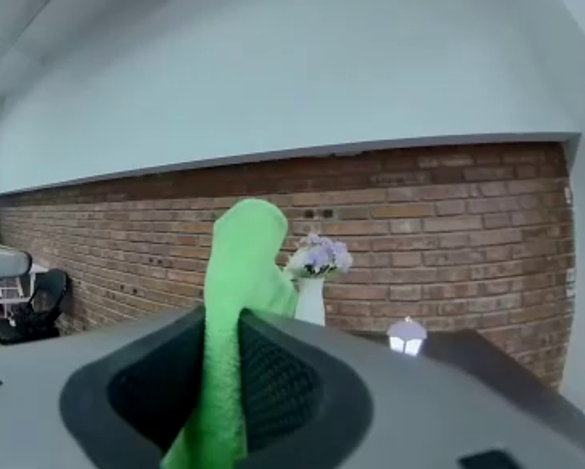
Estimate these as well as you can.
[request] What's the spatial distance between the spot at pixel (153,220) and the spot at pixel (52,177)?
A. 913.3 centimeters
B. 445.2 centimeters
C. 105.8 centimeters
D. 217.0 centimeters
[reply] C. 105.8 centimeters
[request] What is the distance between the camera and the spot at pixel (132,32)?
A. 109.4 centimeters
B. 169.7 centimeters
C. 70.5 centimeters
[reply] A. 109.4 centimeters
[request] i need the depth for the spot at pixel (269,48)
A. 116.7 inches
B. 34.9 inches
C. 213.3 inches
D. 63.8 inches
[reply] B. 34.9 inches
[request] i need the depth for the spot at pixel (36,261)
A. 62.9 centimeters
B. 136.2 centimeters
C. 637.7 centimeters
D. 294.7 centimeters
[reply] B. 136.2 centimeters
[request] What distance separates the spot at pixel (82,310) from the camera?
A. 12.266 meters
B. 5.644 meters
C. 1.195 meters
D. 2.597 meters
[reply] C. 1.195 meters
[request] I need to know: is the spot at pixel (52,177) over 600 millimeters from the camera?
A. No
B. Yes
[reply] B. Yes
